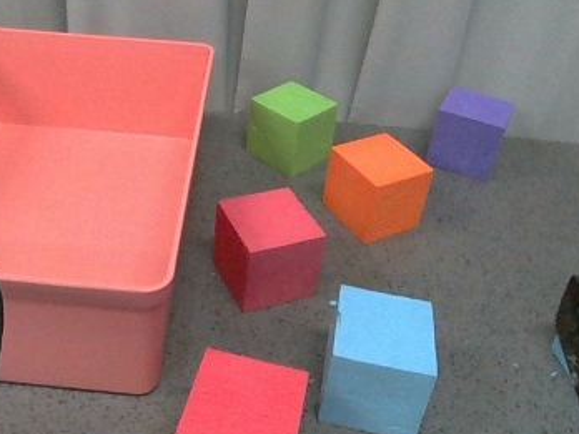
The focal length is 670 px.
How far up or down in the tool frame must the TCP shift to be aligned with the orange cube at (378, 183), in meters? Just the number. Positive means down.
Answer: 0.203
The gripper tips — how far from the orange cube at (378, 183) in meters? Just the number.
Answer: 0.444
